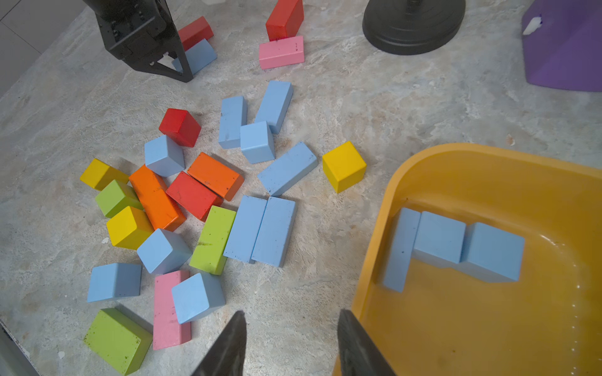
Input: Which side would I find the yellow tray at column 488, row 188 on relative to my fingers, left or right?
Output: Right for the yellow tray at column 488, row 188.
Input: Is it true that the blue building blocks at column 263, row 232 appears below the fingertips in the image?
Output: No.
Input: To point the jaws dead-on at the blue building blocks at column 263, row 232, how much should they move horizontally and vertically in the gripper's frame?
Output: The sideways and vertical offset from the gripper's axis to the blue building blocks at column 263, row 232 is 3 cm left and 3 cm down.
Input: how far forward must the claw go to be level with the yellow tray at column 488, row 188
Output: Something like 9 cm.
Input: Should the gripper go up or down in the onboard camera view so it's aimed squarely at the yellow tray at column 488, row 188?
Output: It has to go up to point at the yellow tray at column 488, row 188.
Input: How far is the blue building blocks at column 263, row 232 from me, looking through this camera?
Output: The blue building blocks at column 263, row 232 sits about 21 cm away.
